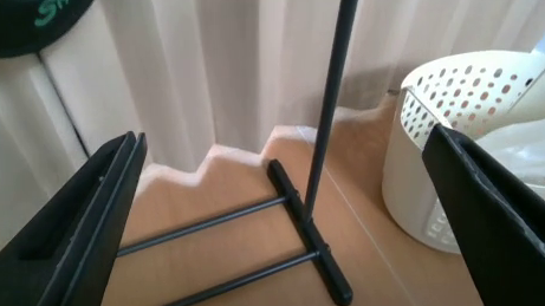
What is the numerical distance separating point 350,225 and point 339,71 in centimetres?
49.5

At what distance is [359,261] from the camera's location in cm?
91.4

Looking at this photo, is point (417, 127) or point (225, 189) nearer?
point (417, 127)

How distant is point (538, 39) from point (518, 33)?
12.7 cm

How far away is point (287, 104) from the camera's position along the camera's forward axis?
110.3 cm

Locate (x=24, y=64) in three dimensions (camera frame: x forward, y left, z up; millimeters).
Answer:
(614, 406, 145)

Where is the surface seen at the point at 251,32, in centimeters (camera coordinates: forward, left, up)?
(80.8, 4.5, 25.2)

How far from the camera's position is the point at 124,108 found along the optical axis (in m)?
0.835

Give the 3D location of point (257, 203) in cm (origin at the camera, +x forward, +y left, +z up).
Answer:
(100.5, 4.1, -13.1)

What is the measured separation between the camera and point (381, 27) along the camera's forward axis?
39.04 inches

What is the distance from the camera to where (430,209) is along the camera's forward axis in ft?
2.730

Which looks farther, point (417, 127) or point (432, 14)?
point (432, 14)

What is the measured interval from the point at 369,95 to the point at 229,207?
20.90 inches

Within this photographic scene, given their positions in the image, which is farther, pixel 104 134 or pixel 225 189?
pixel 225 189

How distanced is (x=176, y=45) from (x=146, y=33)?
0.236 ft

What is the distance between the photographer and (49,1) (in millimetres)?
417

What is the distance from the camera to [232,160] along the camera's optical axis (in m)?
1.112

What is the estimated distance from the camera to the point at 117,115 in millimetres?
828

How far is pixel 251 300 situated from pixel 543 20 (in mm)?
1213

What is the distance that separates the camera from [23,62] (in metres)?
0.610

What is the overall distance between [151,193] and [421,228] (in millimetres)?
679
